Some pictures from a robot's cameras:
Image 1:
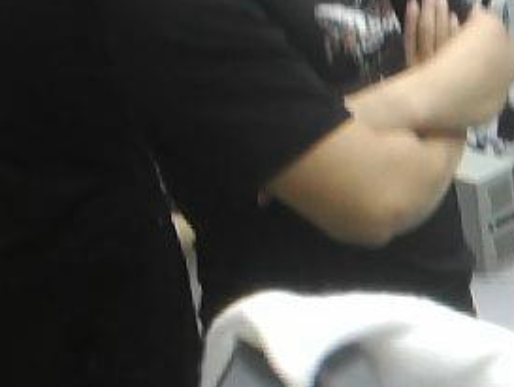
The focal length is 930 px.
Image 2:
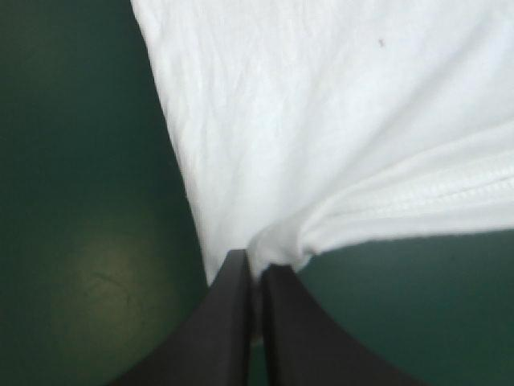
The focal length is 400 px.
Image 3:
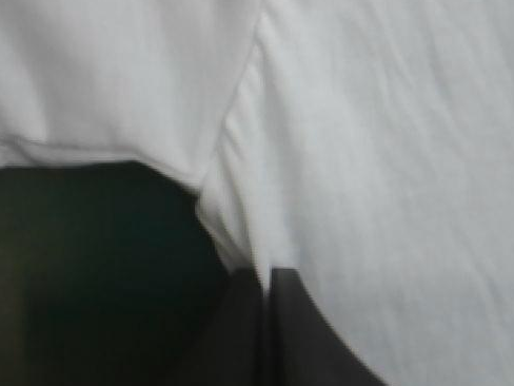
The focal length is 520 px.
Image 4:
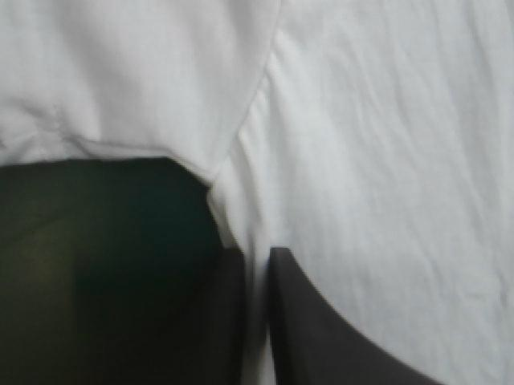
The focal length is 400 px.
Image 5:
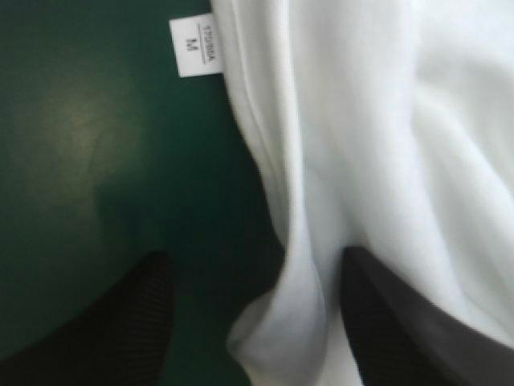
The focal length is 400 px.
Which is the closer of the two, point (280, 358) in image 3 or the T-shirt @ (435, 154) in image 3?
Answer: That would be point (280, 358) in image 3.
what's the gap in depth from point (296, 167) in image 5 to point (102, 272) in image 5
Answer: Something like 0.020 m.
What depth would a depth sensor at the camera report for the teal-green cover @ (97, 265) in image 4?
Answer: 0.118 m.
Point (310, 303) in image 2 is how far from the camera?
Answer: The depth is 0.086 m.
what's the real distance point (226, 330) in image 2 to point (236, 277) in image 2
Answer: 0.022 m
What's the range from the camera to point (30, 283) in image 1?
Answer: Depth: 1.158 m.
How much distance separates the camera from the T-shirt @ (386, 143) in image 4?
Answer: Roughly 0.128 m from the viewpoint.
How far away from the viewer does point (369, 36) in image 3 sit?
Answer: Its depth is about 0.125 m.
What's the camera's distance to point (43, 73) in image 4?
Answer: Point (43, 73) in image 4 sits about 0.113 m away.
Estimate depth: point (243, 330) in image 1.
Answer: Point (243, 330) in image 1 sits about 0.115 m away.
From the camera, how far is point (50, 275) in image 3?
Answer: Maybe 0.121 m.
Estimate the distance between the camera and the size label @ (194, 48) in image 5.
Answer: 0.107 m.
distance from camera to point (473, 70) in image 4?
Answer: Roughly 0.128 m from the viewpoint.
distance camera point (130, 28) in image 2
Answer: 0.239 m or so.
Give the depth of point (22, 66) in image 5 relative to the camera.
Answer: Maybe 0.109 m.
